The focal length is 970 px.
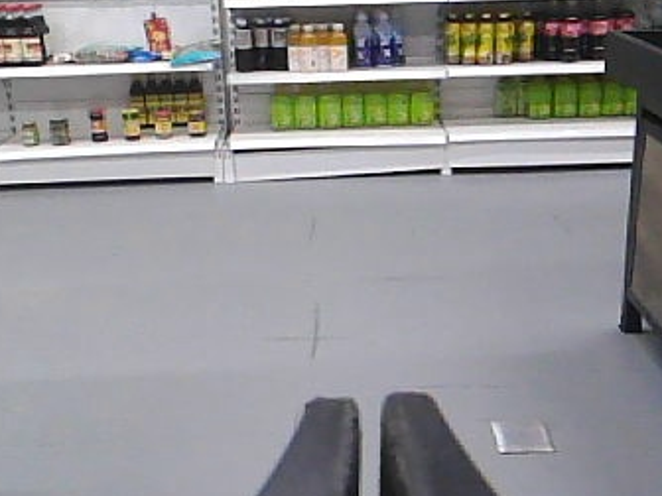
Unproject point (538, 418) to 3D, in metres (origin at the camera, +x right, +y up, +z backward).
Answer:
(0.442, -0.364, -2.077)

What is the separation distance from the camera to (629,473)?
186.1cm

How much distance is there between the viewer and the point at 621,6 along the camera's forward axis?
13.204 feet

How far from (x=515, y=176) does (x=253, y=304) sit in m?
1.574

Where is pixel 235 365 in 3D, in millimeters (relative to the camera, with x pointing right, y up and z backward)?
(-232, -284, -2373)

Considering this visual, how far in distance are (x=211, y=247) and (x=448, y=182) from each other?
1119mm

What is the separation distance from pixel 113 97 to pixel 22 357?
1958mm

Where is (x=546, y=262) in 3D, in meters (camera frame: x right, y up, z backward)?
(0.658, -0.045, -2.960)

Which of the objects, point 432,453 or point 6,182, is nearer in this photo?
point 432,453

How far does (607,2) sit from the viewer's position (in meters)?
4.025

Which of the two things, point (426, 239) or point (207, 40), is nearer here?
point (426, 239)

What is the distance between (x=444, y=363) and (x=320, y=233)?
1.089 meters

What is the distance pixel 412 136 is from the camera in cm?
397.2

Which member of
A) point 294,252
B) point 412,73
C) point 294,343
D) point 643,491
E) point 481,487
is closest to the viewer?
point 481,487

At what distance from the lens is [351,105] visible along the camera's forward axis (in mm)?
4073

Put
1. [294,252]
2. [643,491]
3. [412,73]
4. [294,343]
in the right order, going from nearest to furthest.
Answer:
1. [643,491]
2. [294,343]
3. [294,252]
4. [412,73]

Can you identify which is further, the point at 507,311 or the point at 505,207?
the point at 505,207

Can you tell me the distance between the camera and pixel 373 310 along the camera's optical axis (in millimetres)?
2667

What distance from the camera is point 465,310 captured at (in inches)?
104.00

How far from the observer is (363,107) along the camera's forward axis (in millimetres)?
4080

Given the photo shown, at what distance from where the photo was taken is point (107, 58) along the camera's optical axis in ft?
12.996

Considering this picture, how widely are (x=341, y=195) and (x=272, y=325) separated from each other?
4.008ft

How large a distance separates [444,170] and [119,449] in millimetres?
2263
